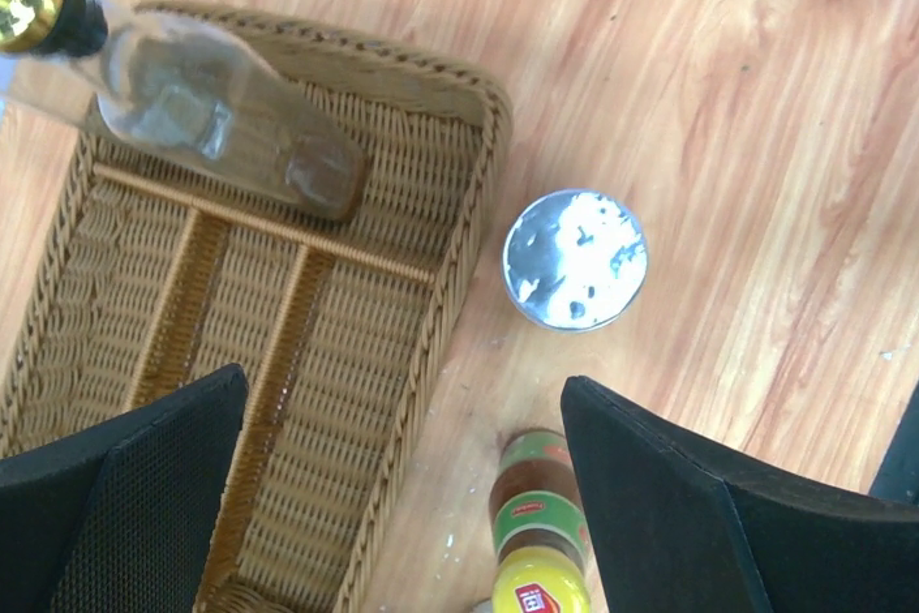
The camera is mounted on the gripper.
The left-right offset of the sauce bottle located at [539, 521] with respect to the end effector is 56mm to the right.
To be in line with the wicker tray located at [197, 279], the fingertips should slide 148mm to the left.
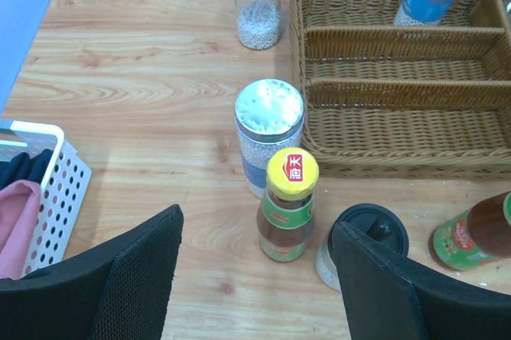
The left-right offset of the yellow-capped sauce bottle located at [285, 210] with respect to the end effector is 19mm to the right.
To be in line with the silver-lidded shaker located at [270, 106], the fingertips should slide 9mm to the right.
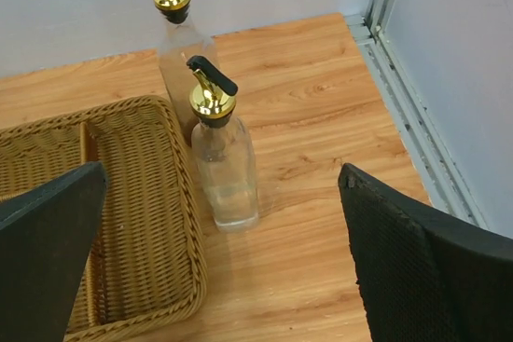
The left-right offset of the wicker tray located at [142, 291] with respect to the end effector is 102mm to the left.
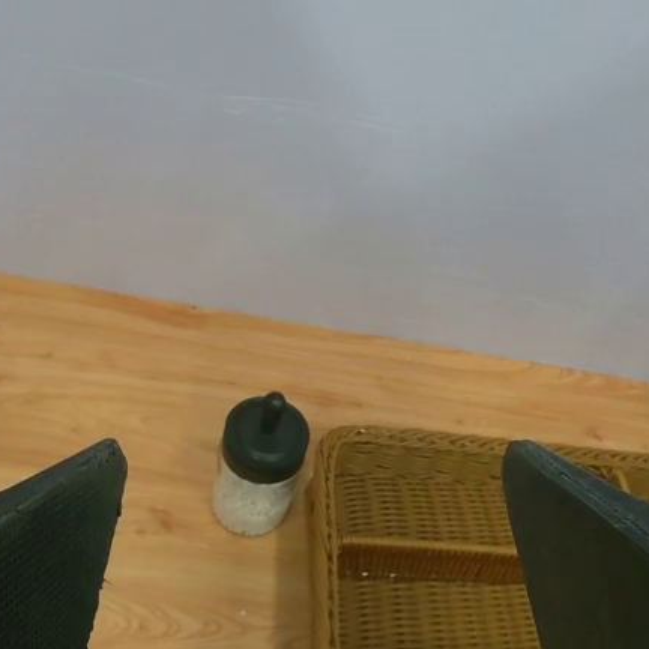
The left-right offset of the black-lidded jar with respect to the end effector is 40mm to the left.
